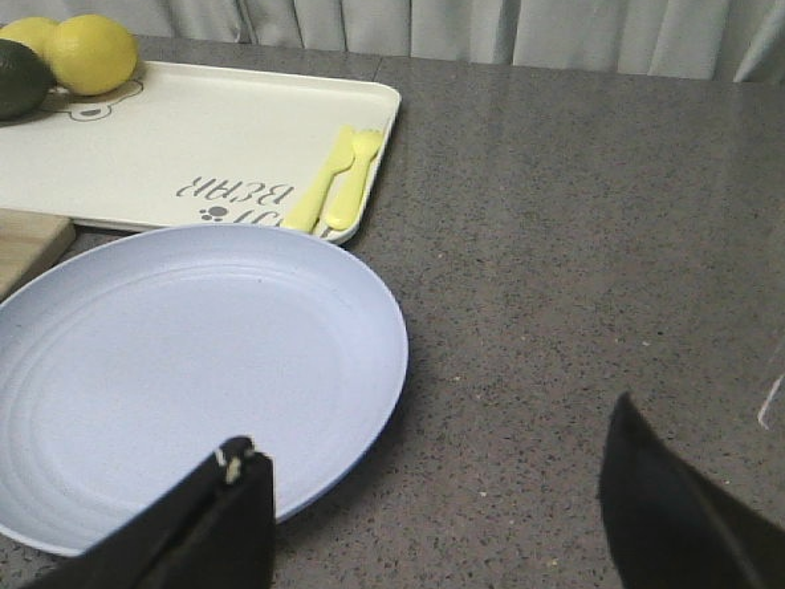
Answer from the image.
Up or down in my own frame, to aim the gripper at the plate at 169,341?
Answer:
down
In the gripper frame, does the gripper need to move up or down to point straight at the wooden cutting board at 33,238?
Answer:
down
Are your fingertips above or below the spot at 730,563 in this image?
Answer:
above
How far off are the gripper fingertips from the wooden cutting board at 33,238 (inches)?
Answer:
16.1
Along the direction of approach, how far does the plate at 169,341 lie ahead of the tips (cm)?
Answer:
25.1
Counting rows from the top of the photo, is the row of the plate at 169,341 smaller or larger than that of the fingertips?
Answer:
smaller
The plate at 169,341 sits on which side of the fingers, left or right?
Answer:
left
